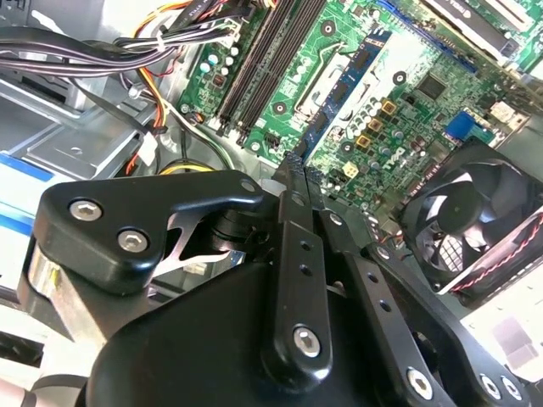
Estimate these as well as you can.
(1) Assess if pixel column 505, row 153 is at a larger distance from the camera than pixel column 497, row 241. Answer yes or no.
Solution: yes
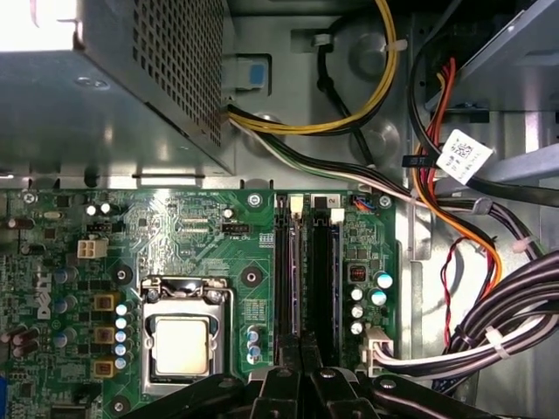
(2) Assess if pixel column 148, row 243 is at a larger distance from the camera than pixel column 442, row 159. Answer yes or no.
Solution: yes
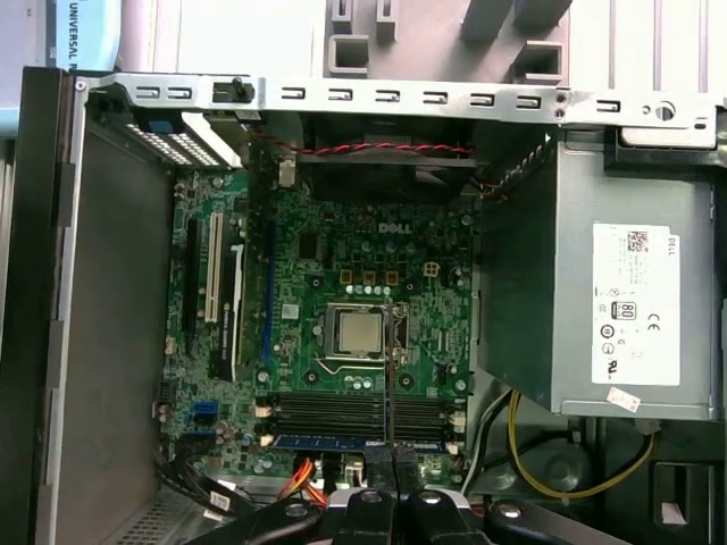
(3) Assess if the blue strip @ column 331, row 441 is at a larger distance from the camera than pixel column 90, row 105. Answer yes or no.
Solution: yes
